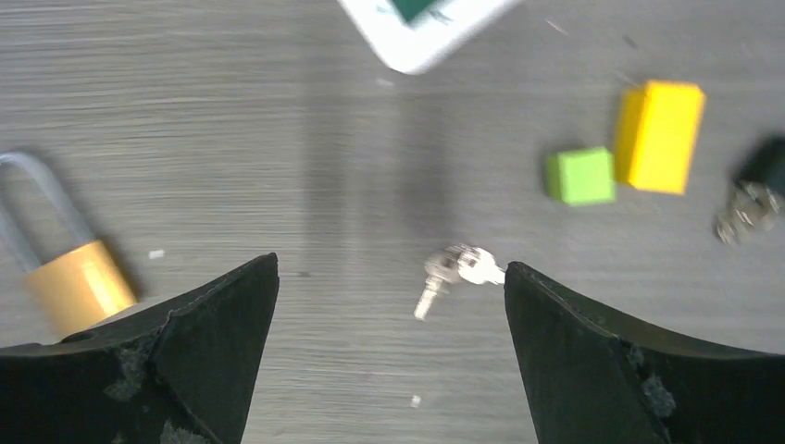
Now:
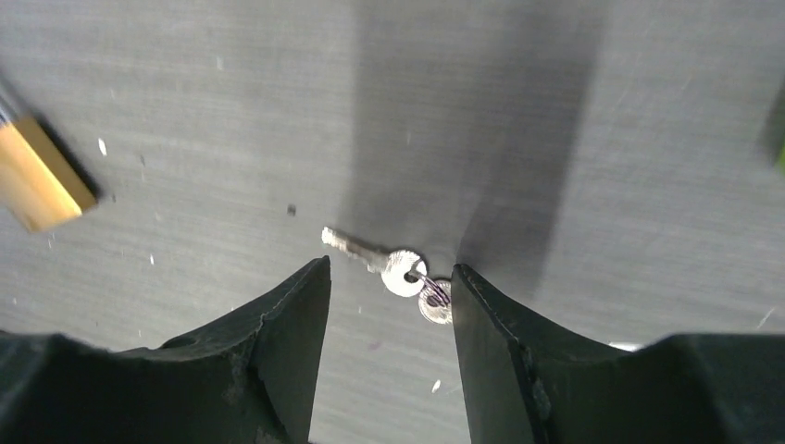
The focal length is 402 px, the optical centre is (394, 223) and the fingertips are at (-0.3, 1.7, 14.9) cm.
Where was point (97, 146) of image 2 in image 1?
[152, 253]
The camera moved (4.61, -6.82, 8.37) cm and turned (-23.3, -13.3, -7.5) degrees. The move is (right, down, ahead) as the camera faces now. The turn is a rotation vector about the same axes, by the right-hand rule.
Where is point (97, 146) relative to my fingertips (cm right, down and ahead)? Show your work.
Match in image 1: (152, 253)
Lens distortion: small
Corrected for the turn = (152, 253) rotated by (23.3, 13.3, 7.5) degrees = (264, 64)
Disparity in x = 264 - 97 = 167 px
Pixels from centre = 264 - 394 = -130 px
Depth = (focal length * move right - pixels from centre * move ahead) / disparity = (402 * 4.61 - (-130) * 8.37) / 167 = (1853.22 - (-1088.1)) / 167 = 2941.32 / 167 = 17.6 cm
Right of the camera ≈ -13.2 cm
Down from the camera ≈ -3.4 cm
From the fingertips = (right, down, depth) - fingertips = (-13.2, -3.4, 17.6) - (-0.3, 1.7, 14.9) = (-12.9, -5.1, 2.7) cm
If I closed now, would that point be between the fingertips? no
